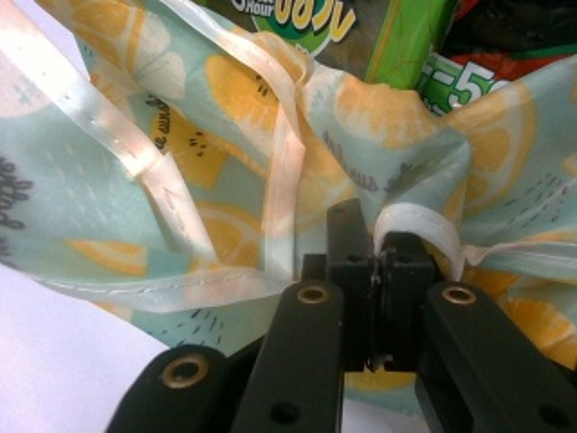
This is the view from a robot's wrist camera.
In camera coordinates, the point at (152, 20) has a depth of 12cm.
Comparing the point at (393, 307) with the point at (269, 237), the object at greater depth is the point at (269, 237).
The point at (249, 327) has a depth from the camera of 11cm.
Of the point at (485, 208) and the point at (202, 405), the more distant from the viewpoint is the point at (485, 208).
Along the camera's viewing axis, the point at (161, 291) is 10cm out.
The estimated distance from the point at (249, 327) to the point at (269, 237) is 3cm.
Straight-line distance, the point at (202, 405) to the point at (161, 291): 6cm.
